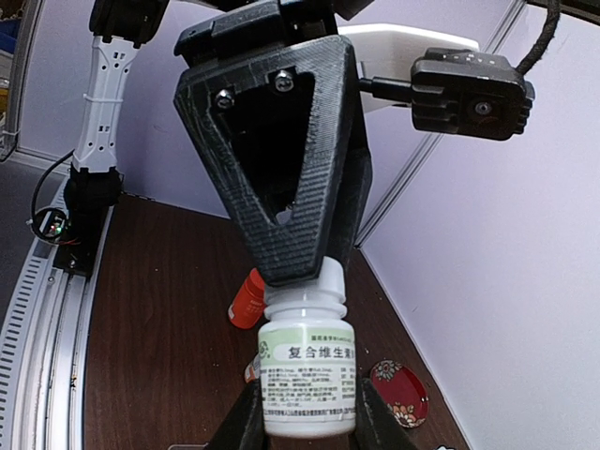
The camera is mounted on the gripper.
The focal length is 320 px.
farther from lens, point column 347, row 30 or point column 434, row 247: point column 434, row 247
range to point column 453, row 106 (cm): 11.6
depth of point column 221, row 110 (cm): 10.2
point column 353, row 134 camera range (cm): 13.4
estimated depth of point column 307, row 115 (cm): 10.7
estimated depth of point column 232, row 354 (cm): 46.8
